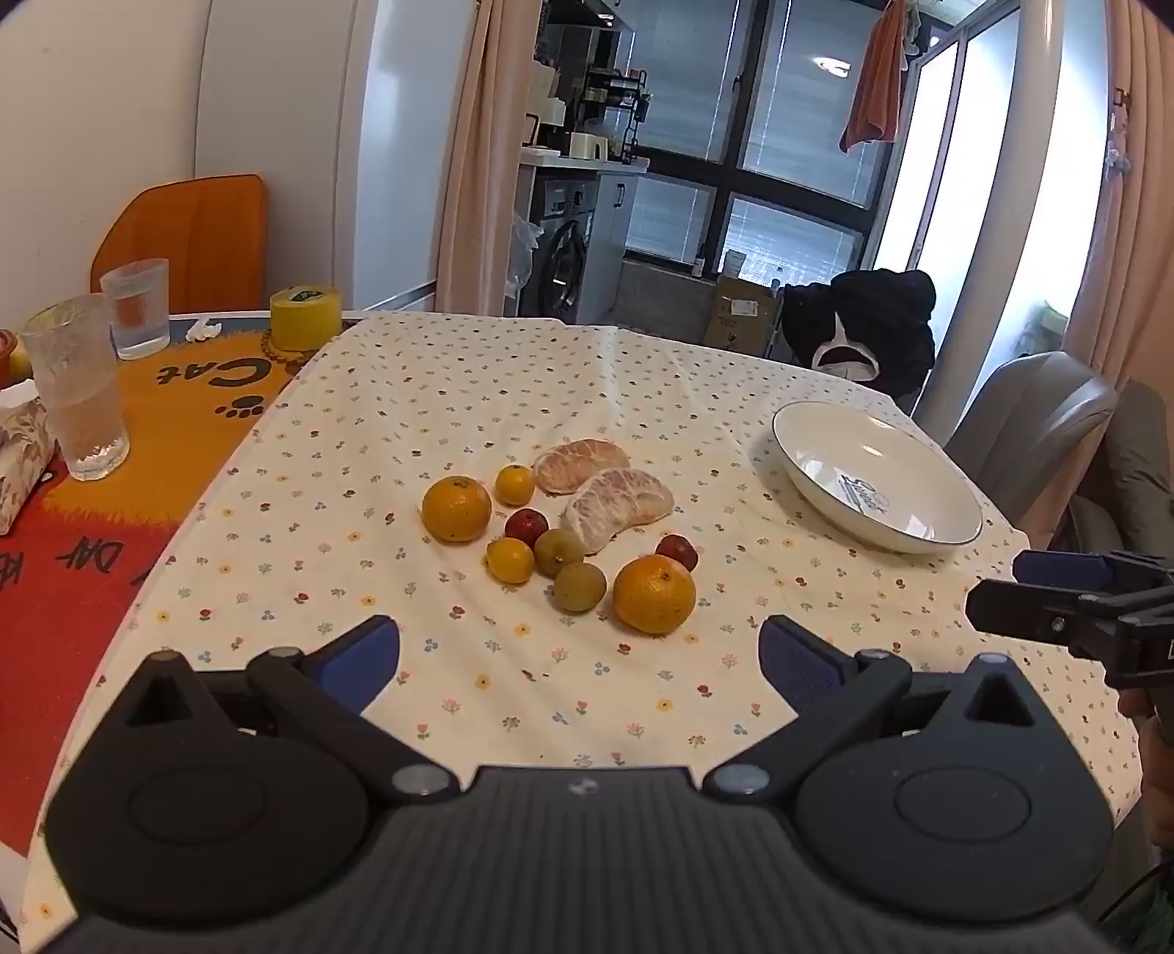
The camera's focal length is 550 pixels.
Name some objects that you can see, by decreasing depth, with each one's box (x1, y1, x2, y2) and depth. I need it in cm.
1. black washing machine: [518, 175, 598, 324]; 175.6 cm
2. gray chair: [944, 352, 1117, 525]; 97.1 cm
3. orange chair: [90, 175, 266, 314]; 81.3 cm
4. yellow tape roll: [271, 285, 342, 352]; 47.7 cm
5. white bowl: [773, 401, 982, 554]; 45.1 cm
6. clear drinking glass: [101, 258, 169, 360]; 40.6 cm
7. peeled pomelo segment: [533, 439, 630, 495]; 36.6 cm
8. peeled pomelo segment: [562, 467, 674, 554]; 34.4 cm
9. green round fruit: [533, 528, 586, 579]; 29.2 cm
10. green round fruit: [553, 562, 608, 613]; 27.5 cm

